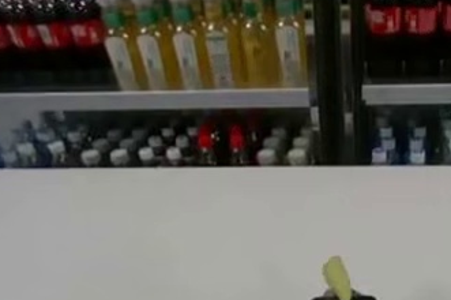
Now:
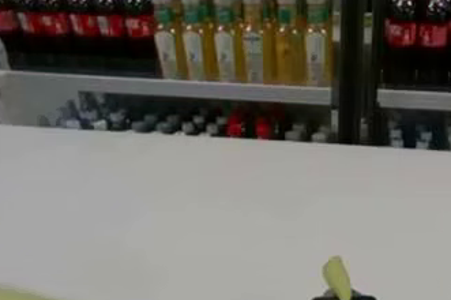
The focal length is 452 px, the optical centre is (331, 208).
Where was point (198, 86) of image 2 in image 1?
[160, 96]
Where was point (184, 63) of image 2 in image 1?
[142, 71]
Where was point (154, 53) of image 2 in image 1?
[107, 63]
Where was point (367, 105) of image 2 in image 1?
[351, 104]
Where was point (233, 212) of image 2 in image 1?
[176, 281]
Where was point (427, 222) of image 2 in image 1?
[440, 279]
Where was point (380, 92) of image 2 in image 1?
[365, 88]
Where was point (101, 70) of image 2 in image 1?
[50, 85]
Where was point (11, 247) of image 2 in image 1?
out of view
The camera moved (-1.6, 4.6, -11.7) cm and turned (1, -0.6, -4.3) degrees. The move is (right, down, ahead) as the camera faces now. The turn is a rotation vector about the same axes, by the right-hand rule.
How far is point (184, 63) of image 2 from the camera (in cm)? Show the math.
Same point in image 1: (142, 71)
Lens distortion: small
With the camera's turn undone = (142, 71) rotated by (-1, 0.6, 4.3) degrees = (159, 67)
Parallax in x = 159 - 184 = -25 px
Pixels from centre = 159 - 331 = -172 px
Depth = (focal length * move right - pixels from centre * move ahead) / parallax = (452 * (-1.6) - (-172) * (-11.7)) / (-25) = (-723.2 - 2012.4) / (-25) = -2735.6 / (-25) = 109.4 cm
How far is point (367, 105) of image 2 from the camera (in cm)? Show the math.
Same point in image 1: (351, 104)
Lens distortion: small
With the camera's turn undone = (351, 104) rotated by (-1, 0.6, 4.3) degrees = (363, 114)
Parallax in y = 114 - 105 = 9 px, too small to triangulate
Estimated depth: about 99.2 cm
